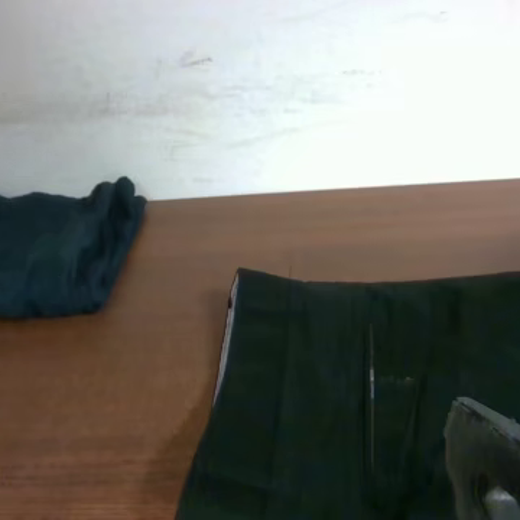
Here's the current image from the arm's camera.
Ignoring sideways offset, the black garment at [3, 257] is ahead of the fingertips along the gripper's pointing direction by 35.8 cm.
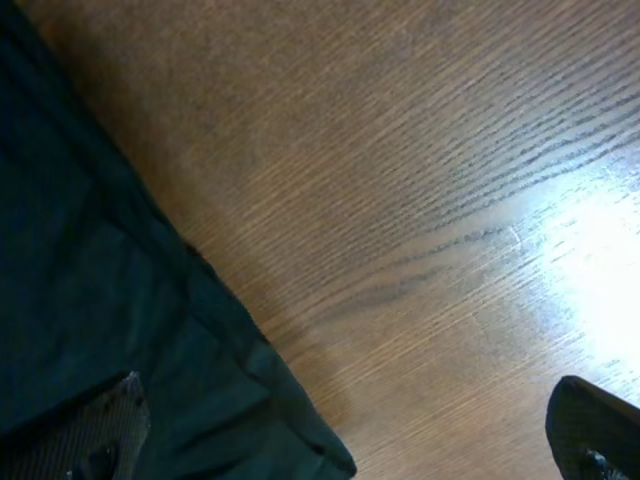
Ignoring sideways offset, the black garment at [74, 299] is ahead of the fingertips along the gripper's pointing direction by 8.7 cm.
